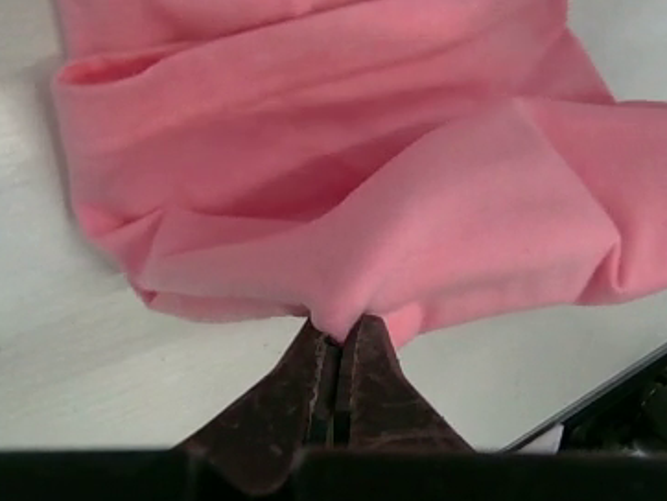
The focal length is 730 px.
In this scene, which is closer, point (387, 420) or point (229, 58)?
point (387, 420)

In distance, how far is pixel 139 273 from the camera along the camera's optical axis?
9.12 inches

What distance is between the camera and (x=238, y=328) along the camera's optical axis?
288mm

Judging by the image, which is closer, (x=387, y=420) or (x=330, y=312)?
(x=387, y=420)

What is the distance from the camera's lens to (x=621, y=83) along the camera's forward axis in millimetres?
372

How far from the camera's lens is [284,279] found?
153 millimetres

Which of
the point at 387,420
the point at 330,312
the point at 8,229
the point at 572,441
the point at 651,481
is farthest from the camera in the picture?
the point at 572,441

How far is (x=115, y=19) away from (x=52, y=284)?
8.6cm

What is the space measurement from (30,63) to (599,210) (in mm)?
164

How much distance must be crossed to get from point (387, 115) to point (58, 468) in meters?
0.239

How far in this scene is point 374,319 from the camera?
0.141 m

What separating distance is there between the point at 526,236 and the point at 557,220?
0.045 feet

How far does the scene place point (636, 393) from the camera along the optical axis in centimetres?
54.2

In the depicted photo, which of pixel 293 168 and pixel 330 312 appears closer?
pixel 330 312

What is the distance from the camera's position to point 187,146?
22.7 cm

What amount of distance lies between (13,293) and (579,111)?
0.182m

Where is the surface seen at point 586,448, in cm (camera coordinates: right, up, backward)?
(19.1, -14.9, -53.4)

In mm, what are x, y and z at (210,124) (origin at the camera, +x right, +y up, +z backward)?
(-38, 40, -230)

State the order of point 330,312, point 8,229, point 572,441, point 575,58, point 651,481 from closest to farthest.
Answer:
point 651,481 < point 330,312 < point 8,229 < point 575,58 < point 572,441

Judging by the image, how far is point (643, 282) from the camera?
0.213 metres

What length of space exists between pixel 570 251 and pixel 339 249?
0.263 feet

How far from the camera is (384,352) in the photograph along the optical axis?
118 mm

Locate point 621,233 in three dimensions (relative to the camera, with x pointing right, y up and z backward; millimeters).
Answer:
(85, 5, -209)
